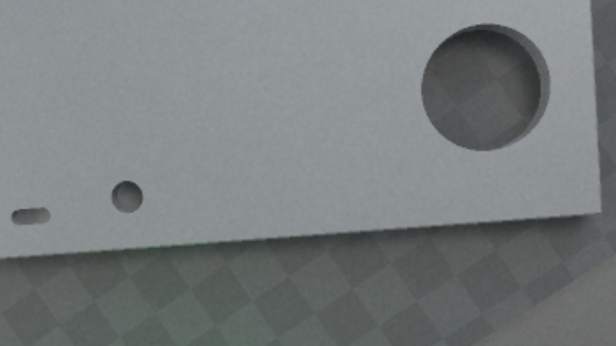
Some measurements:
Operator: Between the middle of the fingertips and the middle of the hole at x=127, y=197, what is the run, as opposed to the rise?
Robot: 50 mm
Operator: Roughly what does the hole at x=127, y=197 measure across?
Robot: 8 mm
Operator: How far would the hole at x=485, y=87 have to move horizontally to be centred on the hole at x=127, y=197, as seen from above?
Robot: 95 mm
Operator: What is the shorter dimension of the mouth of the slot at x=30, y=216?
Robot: 4 mm
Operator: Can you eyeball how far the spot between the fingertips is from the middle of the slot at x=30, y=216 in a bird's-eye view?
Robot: 71 mm
